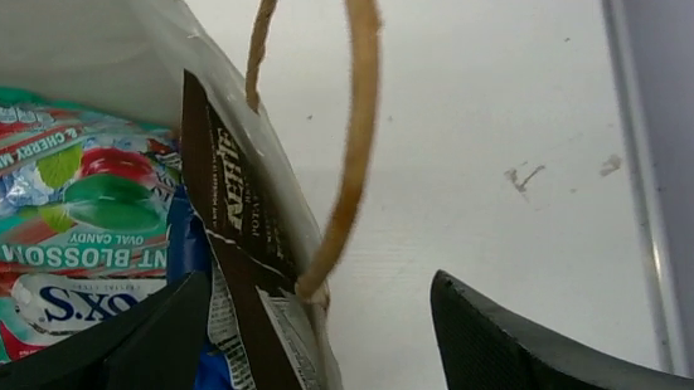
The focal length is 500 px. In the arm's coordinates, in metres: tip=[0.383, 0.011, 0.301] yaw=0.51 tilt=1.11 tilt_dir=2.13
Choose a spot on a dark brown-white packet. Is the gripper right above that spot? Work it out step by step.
Dark brown-white packet: at (236, 217)
Where the gripper would land: (352, 309)
Offset right in the image ≈ -0.046 m
Offset up in the image ≈ 0.034 m
Image right, in the arm's axes = (cos(yaw), sin(yaw)) = (cos(0.51), sin(0.51)) = (0.873, 0.488)
Image up, in the arm's axes = (-sin(yaw), cos(yaw)) = (-0.488, 0.873)
Move = offset right × image right + offset up × image up = -0.046 × (0.873, 0.488) + 0.034 × (-0.488, 0.873) = (-0.057, 0.007) m
Target = tip + move = (0.383, 0.011) + (-0.057, 0.007) = (0.326, 0.018) m
Distance to move = √((-0.057)² + 0.007²) = 0.057 m
Lined up (within 0.02 m)? 0.057 ≥ 0.02, so no
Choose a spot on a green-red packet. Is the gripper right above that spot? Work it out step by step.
Green-red packet: at (59, 204)
Where the gripper would land: (352, 309)
Offset right in the image ≈ -0.139 m
Offset up in the image ≈ 0.043 m
Image right, in the arm's axes = (cos(yaw), sin(yaw)) = (cos(0.51), sin(0.51)) = (0.873, 0.488)
Image up, in the arm's axes = (-sin(yaw), cos(yaw)) = (-0.488, 0.873)
Move = offset right × image right + offset up × image up = -0.139 × (0.873, 0.488) + 0.043 × (-0.488, 0.873) = (-0.142, -0.030) m
Target = tip + move = (0.383, 0.011) + (-0.142, -0.030) = (0.241, -0.019) m
Distance to move = √((-0.142)² + (-0.030)²) = 0.145 m
Lined up (within 0.02 m)? 0.145 ≥ 0.02, so no
